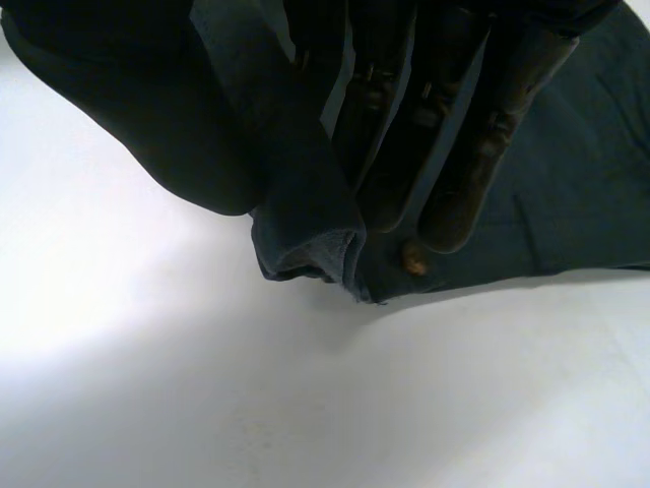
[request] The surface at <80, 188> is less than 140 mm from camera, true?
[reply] no
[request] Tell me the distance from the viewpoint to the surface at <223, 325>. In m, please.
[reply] 0.213 m from the camera.
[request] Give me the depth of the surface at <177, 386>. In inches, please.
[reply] It's 7.8 in away.
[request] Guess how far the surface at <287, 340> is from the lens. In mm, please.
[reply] Roughly 216 mm.
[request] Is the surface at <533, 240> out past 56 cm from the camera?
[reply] no
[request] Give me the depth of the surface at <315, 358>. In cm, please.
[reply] Maybe 21.5 cm.
